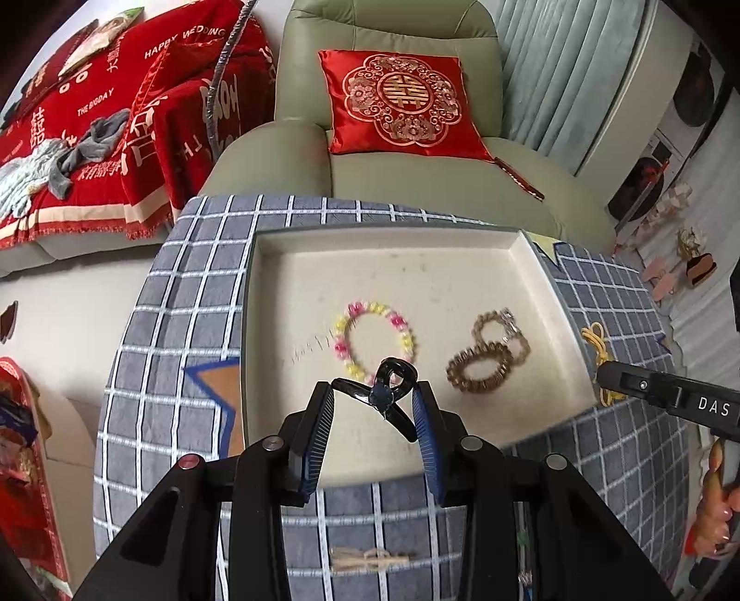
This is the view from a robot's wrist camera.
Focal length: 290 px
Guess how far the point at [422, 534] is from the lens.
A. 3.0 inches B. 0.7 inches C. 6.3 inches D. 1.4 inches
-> C.
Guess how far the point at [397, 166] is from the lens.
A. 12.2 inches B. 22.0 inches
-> B.
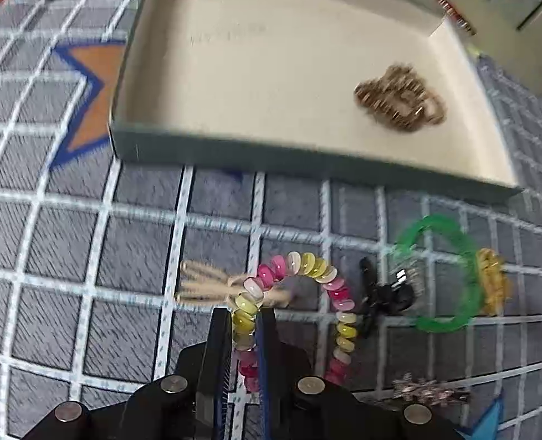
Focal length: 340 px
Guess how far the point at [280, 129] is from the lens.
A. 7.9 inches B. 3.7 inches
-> A.
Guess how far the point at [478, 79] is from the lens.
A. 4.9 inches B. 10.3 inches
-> B.
